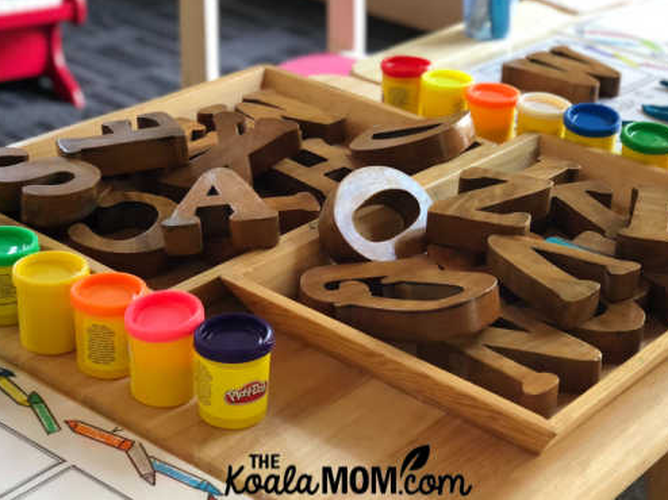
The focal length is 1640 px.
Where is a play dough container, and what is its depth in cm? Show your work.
Location: (233, 369)
Edge pixels: (229, 427), (237, 314)
Size in pixels = sqrt((237 - 229)^2 + (427 - 314)^2) = 113 px
Actual size: about 8.7 cm
Distance = focal length * actual size / size in pixels = 1640 * 8.7 / 113 = 126.3 cm
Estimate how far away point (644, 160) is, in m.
1.643
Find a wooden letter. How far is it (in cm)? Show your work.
Location: (403, 299)
Edge pixels: (300, 289), (499, 307)
Size in pixels = sqrt((499 - 300)^2 + (307 - 289)^2) = 200 px
Actual size: about 16.2 cm
Distance = focal length * actual size / size in pixels = 1640 * 16.2 / 200 = 132.8 cm
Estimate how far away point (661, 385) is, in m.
1.318
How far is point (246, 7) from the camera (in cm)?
411.9
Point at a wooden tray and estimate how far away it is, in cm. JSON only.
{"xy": [180, 107], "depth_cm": 173.7}
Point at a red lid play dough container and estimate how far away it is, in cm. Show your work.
Location: (162, 346)
Edge pixels: (158, 406), (167, 291)
Size in pixels = sqrt((167 - 158)^2 + (406 - 291)^2) = 115 px
Actual size: about 8.9 cm
Distance = focal length * actual size / size in pixels = 1640 * 8.9 / 115 = 126.9 cm
